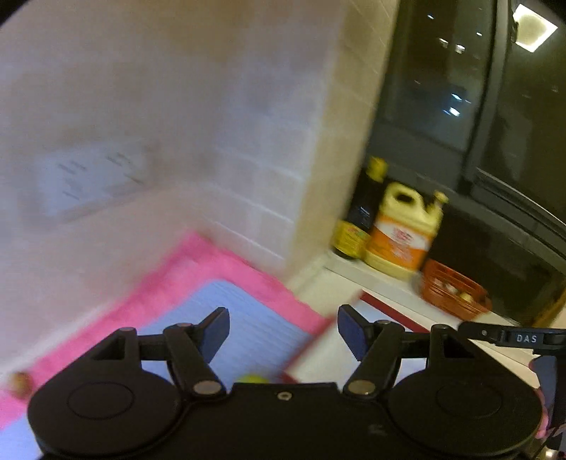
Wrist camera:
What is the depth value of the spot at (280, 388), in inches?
about 2.4 inches
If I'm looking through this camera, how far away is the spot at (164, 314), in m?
about 0.396 metres
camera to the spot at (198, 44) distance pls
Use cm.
about 29.2 centimetres
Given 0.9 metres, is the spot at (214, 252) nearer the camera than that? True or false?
true
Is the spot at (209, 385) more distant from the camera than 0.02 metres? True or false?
true
